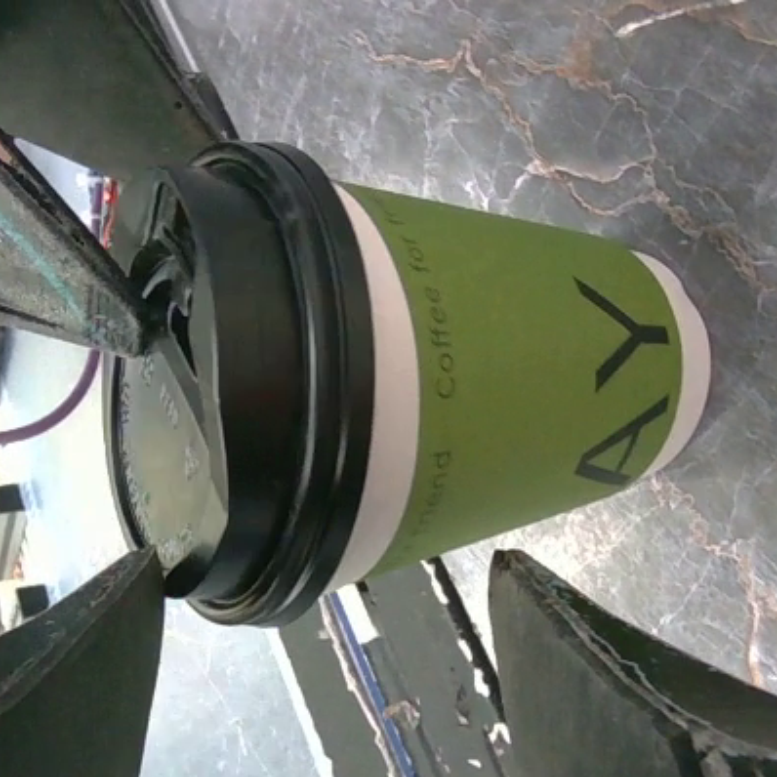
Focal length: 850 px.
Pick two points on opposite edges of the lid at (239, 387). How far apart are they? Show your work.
Actual size ≈ 8.1 cm
Edge pixels: (225, 622), (255, 144)
Size in the image = √((255 - 225)² + (622 - 144)²) = 479 px
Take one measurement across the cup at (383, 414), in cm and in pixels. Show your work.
Actual size ≈ 11.4 cm
Edge pixels: (144, 359), (646, 475)
Size in the image = √((646 - 144)² + (475 - 359)²) = 515 px
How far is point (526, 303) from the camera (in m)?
0.154
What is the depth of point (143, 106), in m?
0.198
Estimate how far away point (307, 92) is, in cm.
32.3
